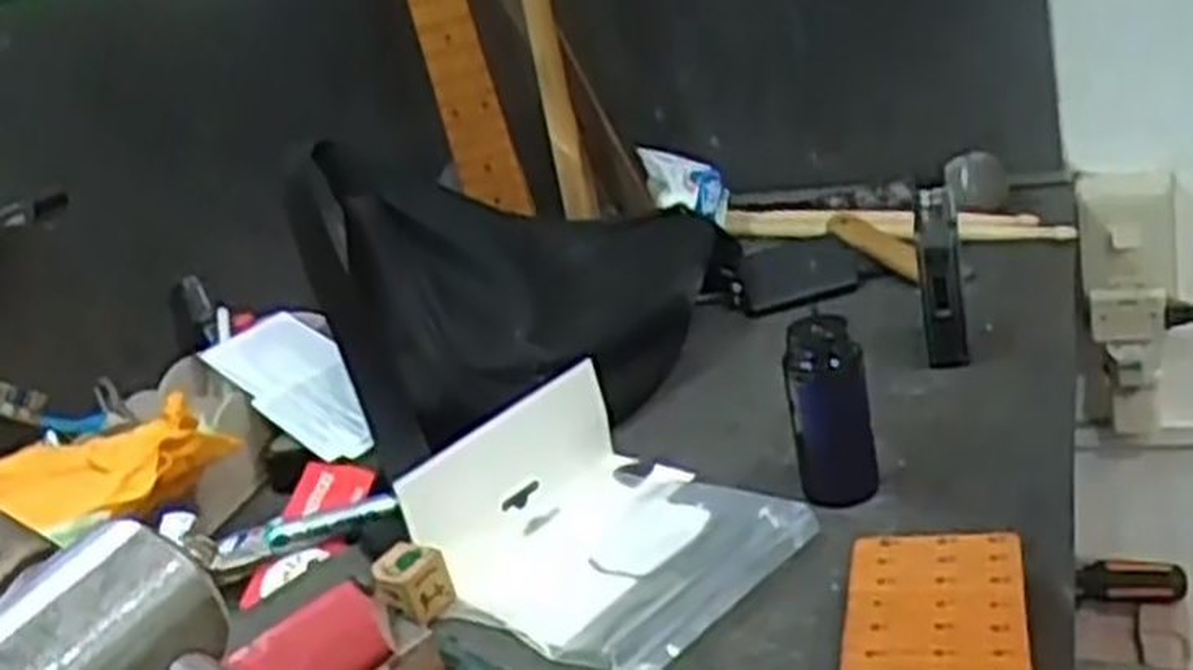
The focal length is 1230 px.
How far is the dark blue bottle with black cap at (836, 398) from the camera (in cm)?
64.5
